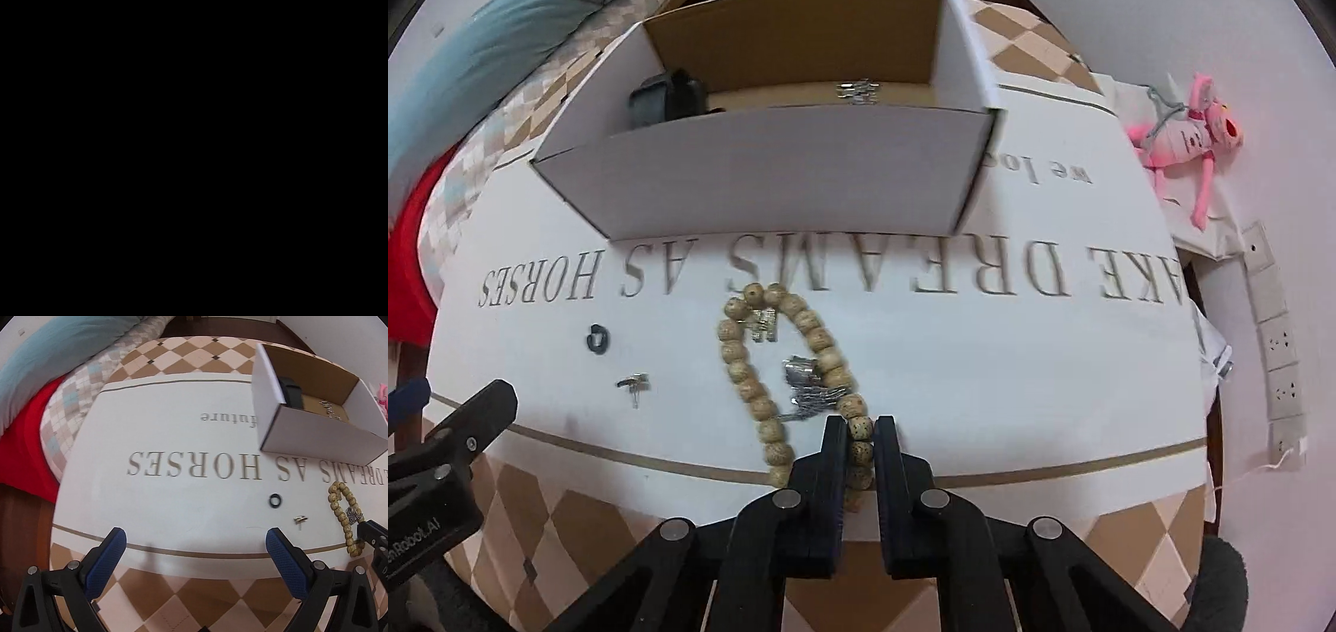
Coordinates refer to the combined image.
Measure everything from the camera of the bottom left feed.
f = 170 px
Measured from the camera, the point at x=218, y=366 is 239 millimetres away.
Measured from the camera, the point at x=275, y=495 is 153 millimetres away.
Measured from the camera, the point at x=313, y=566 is 59 millimetres away.
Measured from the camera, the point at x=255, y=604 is 116 millimetres away.
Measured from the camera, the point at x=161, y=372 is 245 millimetres away.
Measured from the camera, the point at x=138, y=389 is 234 millimetres away.
